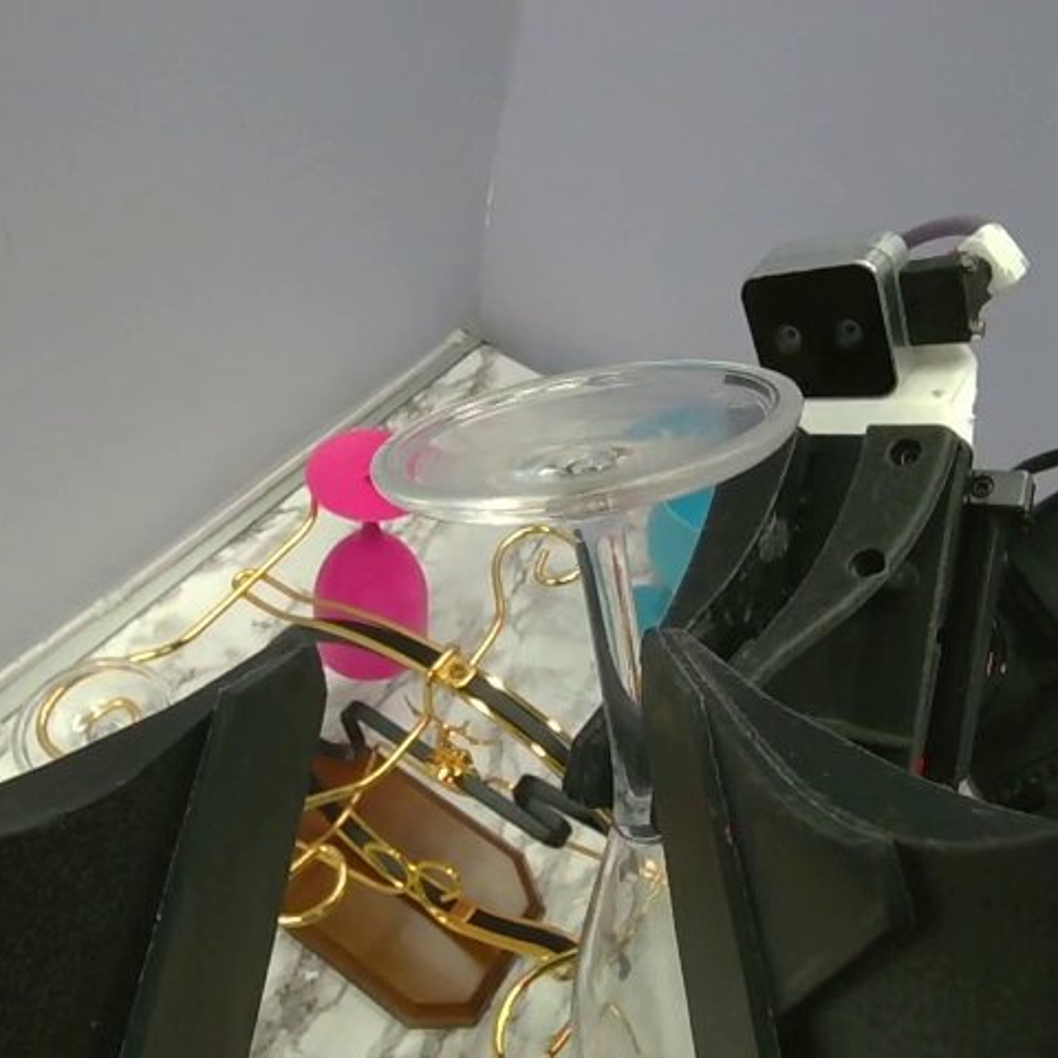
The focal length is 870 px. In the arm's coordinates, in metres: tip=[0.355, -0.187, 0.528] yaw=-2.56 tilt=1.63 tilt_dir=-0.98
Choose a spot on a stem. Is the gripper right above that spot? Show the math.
Stem: at (616, 662)
Going straight down, the gripper lands at: (479, 648)
Offset right in the picture ≈ 0.025 m
Offset up in the picture ≈ 0.003 m
Picture right, in the arm's axes = (cos(yaw), sin(yaw)) = (cos(-2.56), sin(-2.56)) = (-0.836, -0.549)
Picture up, in the arm's axes = (-sin(yaw), cos(yaw)) = (0.549, -0.836)
Move = offset right * picture right + offset up * picture up = 0.025 * (-0.836, -0.549) + 0.003 * (0.549, -0.836) = (-0.019, -0.016) m
Goal = tip + move = (0.355, -0.187) + (-0.019, -0.016) = (0.336, -0.203) m
Distance to move = sqrt((-0.019)^2 + (-0.016)^2) = 0.025 m
Lined up (within 0.02 m)? 0.025 >= 0.02, so no
